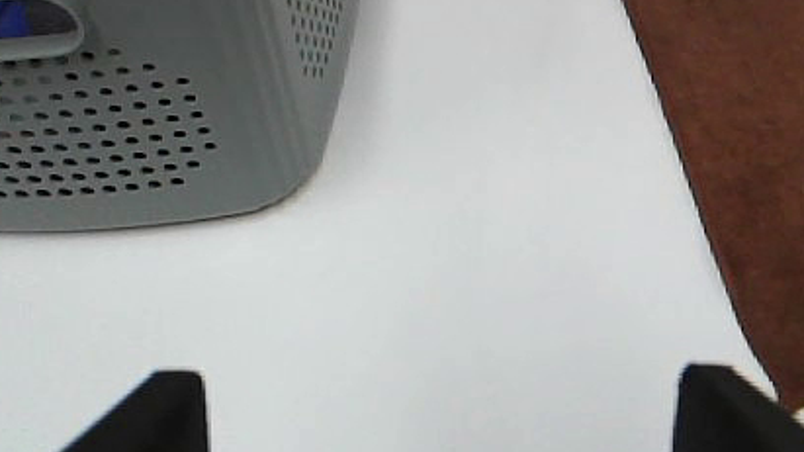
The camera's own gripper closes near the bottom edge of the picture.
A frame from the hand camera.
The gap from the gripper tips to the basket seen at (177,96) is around 305 mm.
